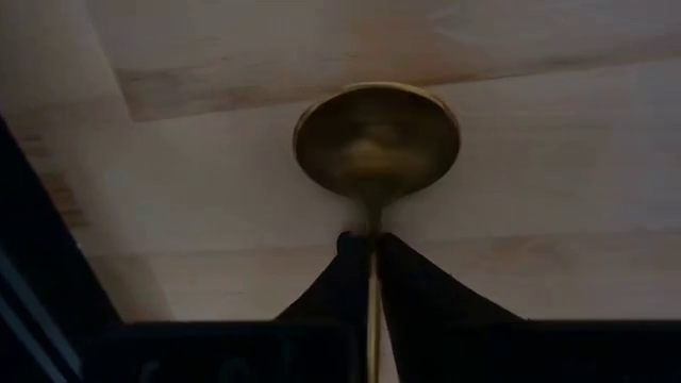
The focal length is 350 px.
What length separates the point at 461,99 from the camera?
0.088m

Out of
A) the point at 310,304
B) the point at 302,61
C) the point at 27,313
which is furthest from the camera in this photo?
the point at 27,313

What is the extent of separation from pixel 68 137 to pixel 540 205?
150mm

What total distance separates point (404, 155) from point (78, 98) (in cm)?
10.0

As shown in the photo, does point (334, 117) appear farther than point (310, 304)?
Yes

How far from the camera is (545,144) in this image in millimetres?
91

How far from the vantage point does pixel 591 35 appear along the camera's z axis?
7.7 centimetres

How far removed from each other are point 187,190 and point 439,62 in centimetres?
8.9

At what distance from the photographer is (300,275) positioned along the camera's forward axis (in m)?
0.129

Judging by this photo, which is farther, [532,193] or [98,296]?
[98,296]

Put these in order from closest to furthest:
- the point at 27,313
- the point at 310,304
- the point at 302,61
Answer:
the point at 310,304, the point at 302,61, the point at 27,313

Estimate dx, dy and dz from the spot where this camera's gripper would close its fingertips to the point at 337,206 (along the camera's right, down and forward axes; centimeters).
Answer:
(-1.2, -1.5, 0.1)

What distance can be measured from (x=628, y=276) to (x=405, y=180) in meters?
0.079

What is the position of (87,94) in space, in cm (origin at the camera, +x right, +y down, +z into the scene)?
(-7.8, -3.1, 10.3)

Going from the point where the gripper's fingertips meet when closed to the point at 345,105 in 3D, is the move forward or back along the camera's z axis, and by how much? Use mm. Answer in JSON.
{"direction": "back", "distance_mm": 21}

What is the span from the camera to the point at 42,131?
0.113 metres

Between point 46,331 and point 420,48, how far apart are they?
7.23 inches

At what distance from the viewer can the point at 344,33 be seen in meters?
0.084

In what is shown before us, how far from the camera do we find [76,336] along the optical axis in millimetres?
148

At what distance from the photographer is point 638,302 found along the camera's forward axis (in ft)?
0.368

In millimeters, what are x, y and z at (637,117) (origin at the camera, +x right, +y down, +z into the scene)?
(73, -19, 84)

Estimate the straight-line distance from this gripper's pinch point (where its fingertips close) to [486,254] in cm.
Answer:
3.7

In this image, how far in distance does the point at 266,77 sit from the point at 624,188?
0.336 feet

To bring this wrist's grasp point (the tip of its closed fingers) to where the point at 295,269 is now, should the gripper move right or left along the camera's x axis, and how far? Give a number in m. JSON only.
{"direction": "left", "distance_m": 0.028}

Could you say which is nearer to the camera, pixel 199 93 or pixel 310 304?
pixel 310 304

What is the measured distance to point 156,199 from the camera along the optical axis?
12.1cm

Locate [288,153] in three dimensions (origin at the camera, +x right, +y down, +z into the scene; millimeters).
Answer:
(-16, -12, 103)
